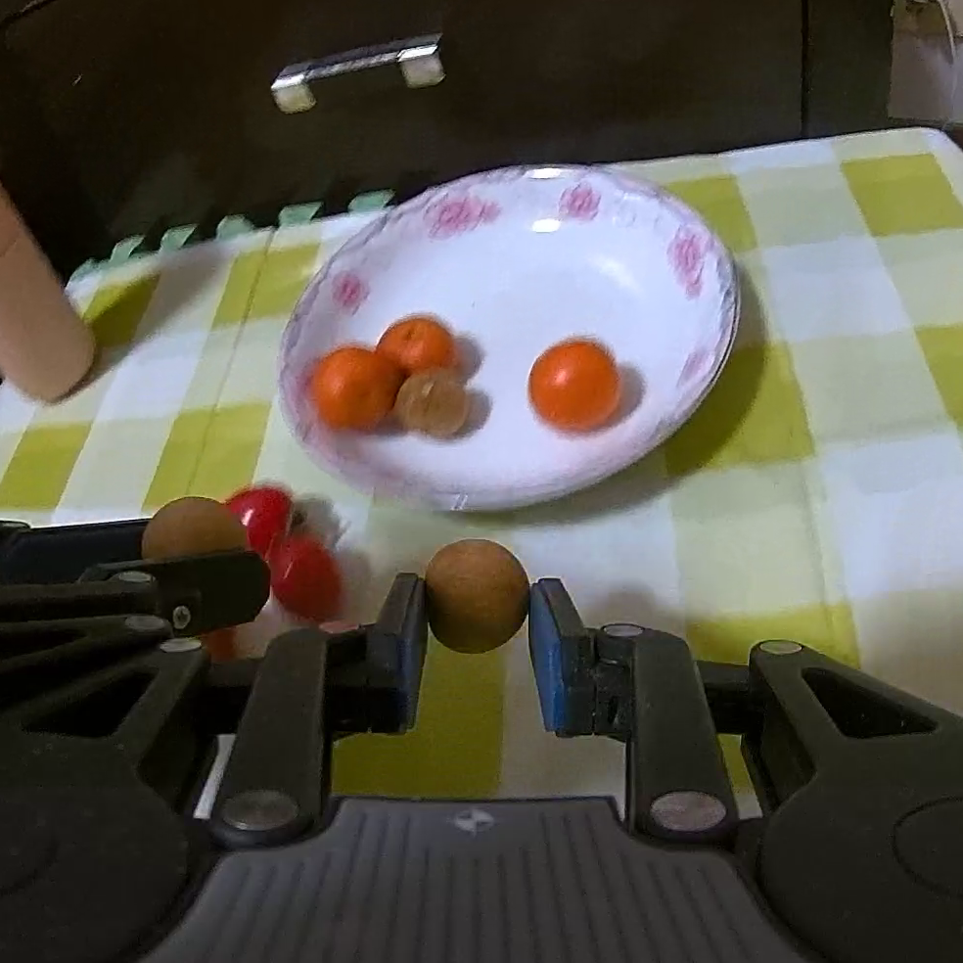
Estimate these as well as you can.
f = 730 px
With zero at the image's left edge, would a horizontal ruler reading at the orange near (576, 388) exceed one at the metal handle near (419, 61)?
yes
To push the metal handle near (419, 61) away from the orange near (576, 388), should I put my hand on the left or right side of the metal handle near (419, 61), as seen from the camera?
right
